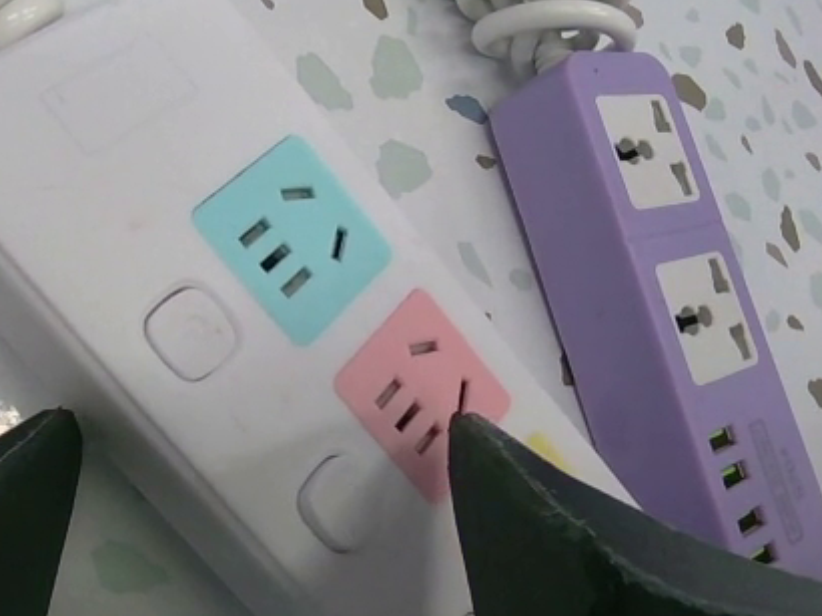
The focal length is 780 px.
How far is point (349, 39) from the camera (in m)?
0.224
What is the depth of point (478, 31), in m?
0.233
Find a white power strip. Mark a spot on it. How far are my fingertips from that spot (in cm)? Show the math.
Where the fingertips would meet: pixel (260, 428), depth ≈ 14.8 cm
White power strip: pixel (133, 191), depth ≈ 13.9 cm
Ahead = object depth − fingertip depth = 13.9 − 14.8 = -0.9 cm
Right of the fingertips ≈ -2.2 cm
Down from the fingertips ≈ -4.4 cm
Total distance = √(ahead² + right² + down²) = √((-0.9)² + (-2.2)² + (-4.4)²) = 5.0 cm
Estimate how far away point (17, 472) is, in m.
0.118
